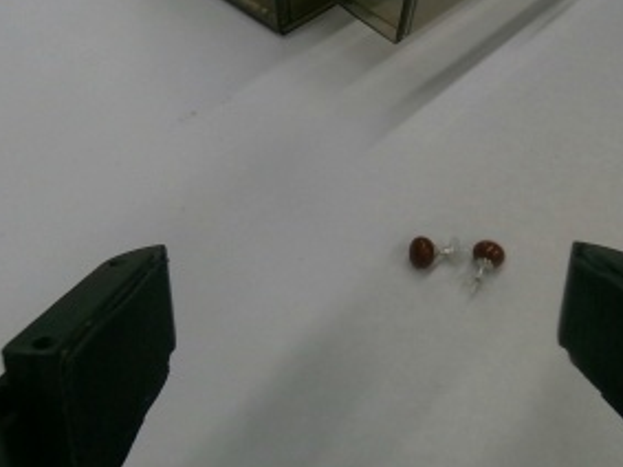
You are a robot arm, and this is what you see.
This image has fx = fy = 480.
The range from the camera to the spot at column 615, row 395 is 7.8 centimetres.
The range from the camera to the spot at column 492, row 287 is 17.0 centimetres.
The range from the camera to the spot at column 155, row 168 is 20.6 centimetres.
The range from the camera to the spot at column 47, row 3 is 27.7 centimetres.
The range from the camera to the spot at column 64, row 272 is 17.9 centimetres.
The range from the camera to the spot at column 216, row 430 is 14.6 centimetres.
